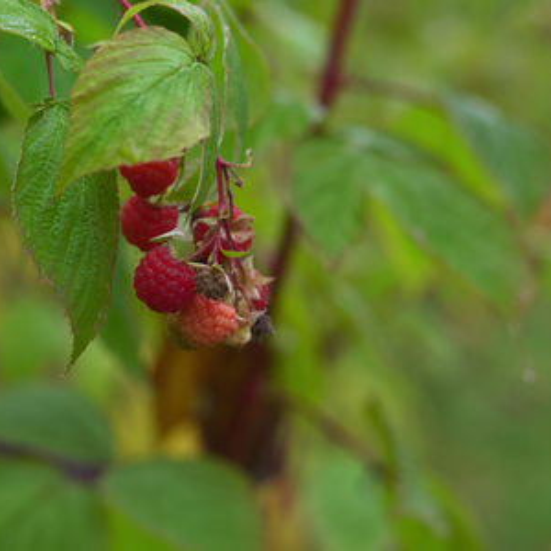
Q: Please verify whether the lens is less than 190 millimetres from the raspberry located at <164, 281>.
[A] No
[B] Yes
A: A
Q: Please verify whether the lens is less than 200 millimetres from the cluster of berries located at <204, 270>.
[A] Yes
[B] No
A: B
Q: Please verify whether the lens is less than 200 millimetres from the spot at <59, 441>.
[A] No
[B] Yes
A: A
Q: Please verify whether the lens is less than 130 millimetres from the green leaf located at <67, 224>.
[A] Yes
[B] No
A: B
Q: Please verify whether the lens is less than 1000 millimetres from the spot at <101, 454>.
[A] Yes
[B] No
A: A
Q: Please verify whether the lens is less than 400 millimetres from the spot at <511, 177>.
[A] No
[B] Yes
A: A
